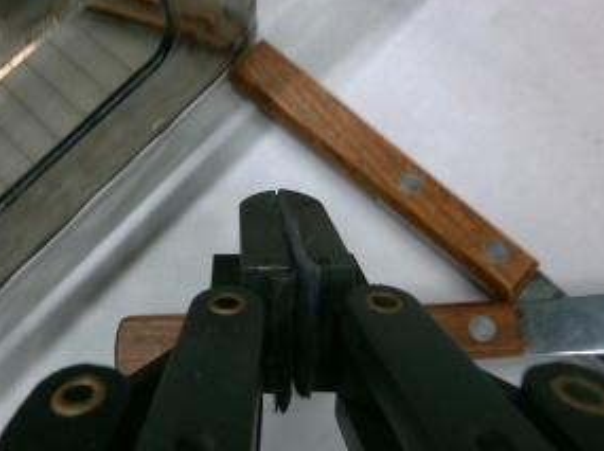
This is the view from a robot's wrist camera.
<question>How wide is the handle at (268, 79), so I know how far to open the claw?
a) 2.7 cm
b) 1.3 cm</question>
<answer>b</answer>
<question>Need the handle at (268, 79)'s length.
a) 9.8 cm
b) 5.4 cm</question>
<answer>a</answer>
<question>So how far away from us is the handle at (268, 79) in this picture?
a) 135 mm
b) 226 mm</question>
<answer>a</answer>
